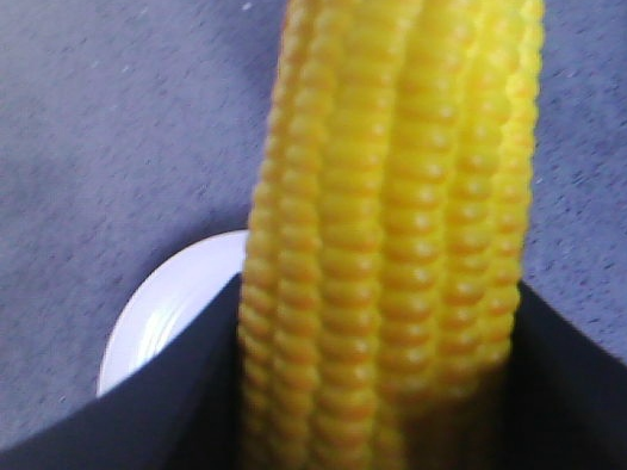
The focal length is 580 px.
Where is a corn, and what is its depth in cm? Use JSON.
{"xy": [379, 296], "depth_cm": 8.1}
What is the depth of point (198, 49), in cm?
39.9
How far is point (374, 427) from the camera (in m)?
0.080
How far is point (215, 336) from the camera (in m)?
0.087
